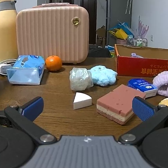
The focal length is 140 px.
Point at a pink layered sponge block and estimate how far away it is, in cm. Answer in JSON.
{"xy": [119, 105], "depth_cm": 25.6}
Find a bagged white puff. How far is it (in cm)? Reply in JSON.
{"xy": [81, 79], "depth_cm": 35.0}
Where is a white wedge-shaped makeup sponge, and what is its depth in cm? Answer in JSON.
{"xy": [82, 101], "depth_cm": 29.4}
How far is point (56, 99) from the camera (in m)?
0.33
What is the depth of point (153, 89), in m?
0.33
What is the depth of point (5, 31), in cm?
52.8
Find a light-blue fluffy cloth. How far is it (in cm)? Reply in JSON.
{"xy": [103, 76], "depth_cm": 39.8}
